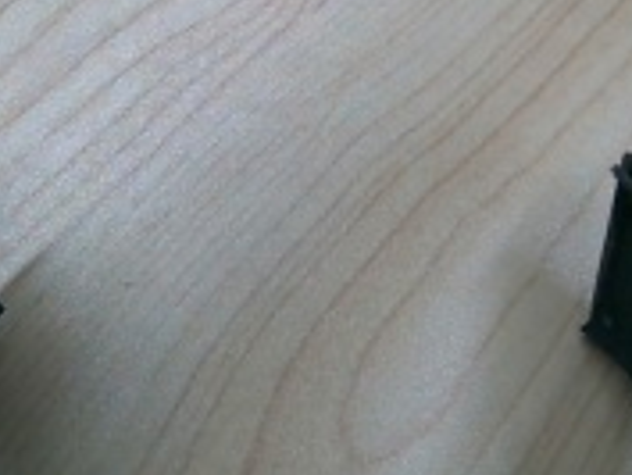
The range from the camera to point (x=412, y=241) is 10.9 cm.
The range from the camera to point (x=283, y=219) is 10.9 cm.
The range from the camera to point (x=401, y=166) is 11.3 cm.
